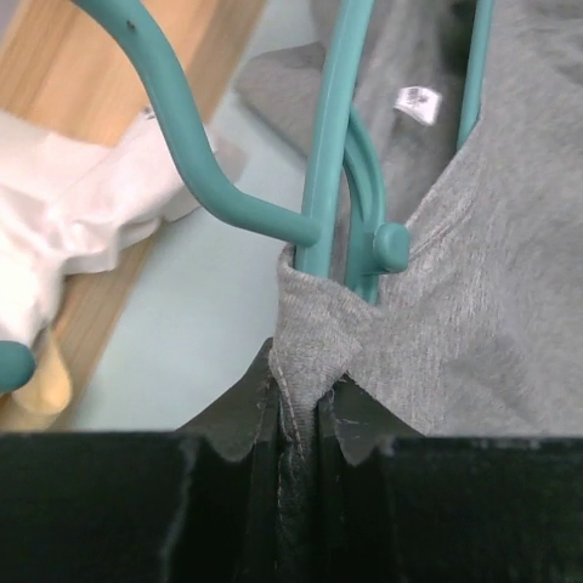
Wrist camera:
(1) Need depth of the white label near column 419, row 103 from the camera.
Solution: Approx. 7 inches
